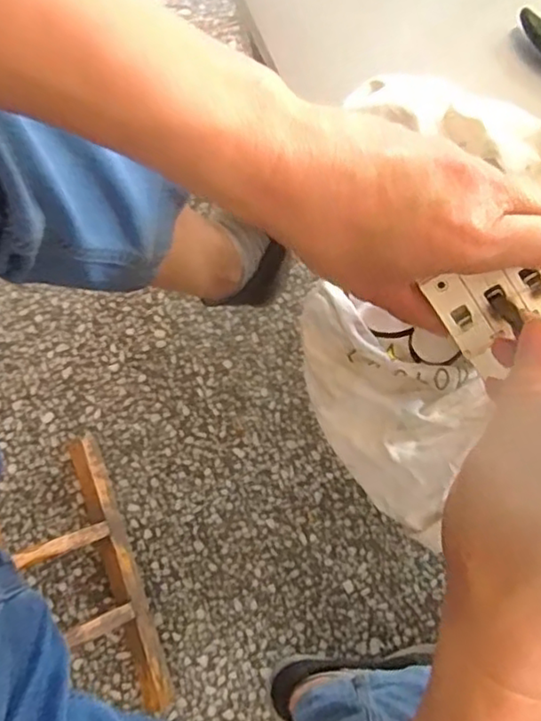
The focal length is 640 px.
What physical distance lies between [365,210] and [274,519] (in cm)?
61.2

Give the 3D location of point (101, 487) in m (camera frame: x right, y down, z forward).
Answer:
(-0.201, 0.150, 0.799)

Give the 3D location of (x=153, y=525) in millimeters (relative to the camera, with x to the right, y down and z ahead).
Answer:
(-140, 198, 806)

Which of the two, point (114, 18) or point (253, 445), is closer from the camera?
point (114, 18)

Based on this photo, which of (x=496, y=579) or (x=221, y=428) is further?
(x=221, y=428)

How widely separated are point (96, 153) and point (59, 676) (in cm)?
33.0

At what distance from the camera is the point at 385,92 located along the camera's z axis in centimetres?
35.1

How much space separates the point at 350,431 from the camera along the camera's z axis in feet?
1.18

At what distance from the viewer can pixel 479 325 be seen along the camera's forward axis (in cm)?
28.7

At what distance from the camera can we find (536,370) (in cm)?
23.3

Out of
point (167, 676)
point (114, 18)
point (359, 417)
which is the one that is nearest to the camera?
point (114, 18)

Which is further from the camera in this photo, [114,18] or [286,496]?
[286,496]

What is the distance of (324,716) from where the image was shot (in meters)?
0.58

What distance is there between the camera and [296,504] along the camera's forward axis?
2.631 ft

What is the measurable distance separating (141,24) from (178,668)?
0.74m

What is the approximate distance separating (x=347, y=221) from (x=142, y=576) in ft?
2.15

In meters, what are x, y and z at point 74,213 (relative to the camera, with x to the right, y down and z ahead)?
(-0.105, -0.080, 0.347)

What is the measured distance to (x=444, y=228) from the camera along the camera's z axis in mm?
243

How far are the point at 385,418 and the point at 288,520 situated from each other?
1.559ft

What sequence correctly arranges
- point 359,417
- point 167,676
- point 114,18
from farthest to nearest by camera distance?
point 167,676, point 359,417, point 114,18

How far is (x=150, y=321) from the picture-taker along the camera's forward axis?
0.85 metres

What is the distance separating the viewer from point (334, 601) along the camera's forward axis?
0.78 metres

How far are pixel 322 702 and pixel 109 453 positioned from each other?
385 mm
